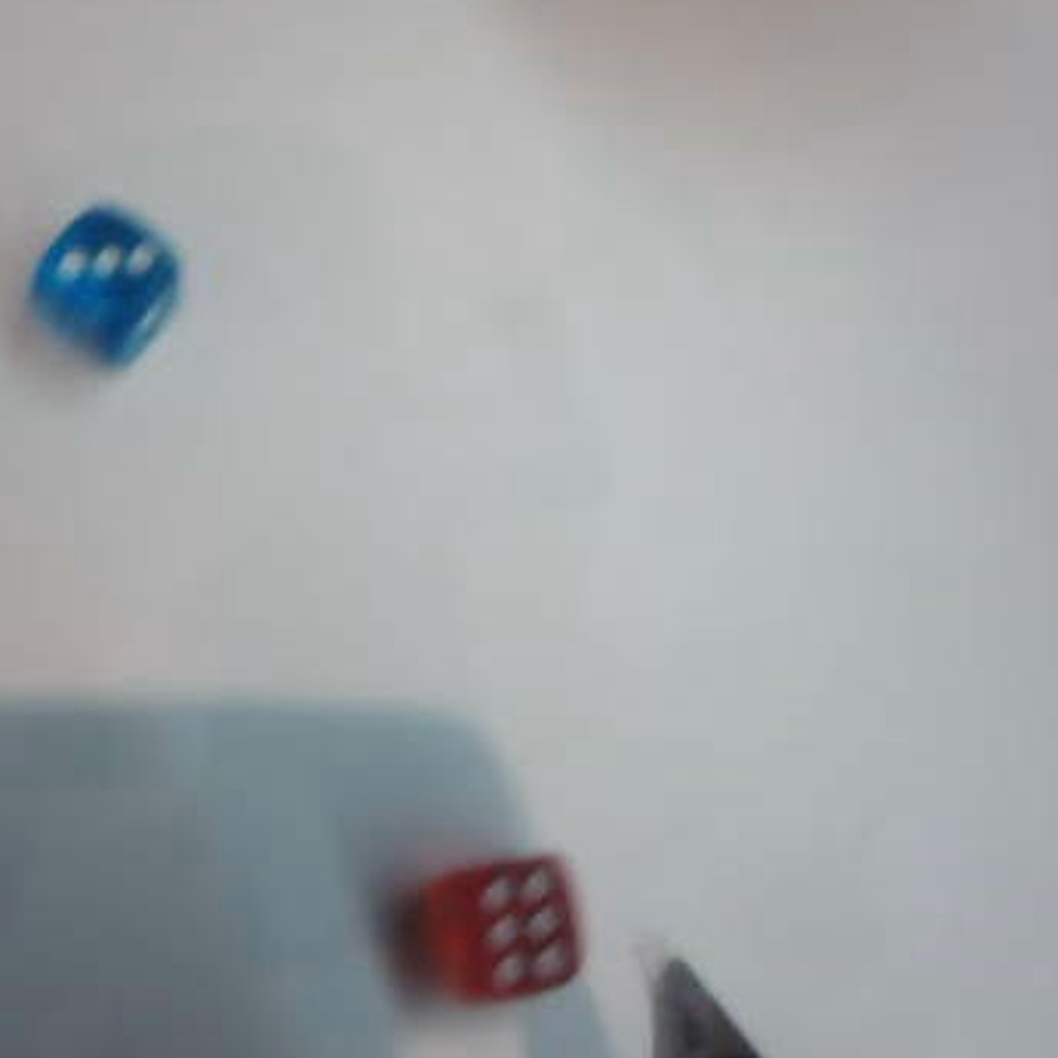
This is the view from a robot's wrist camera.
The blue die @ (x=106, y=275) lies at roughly 5.5 in from the camera.
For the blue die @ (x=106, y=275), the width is 0.5 in.
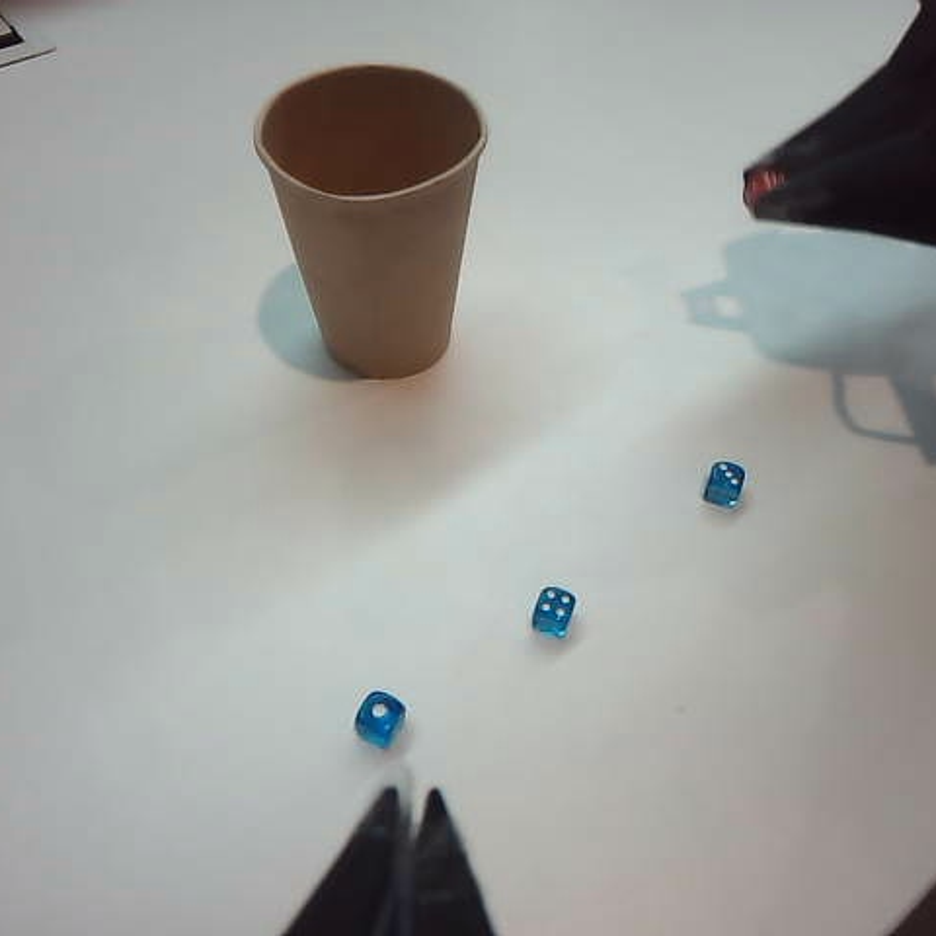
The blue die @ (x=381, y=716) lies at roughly 10.0 in from the camera.
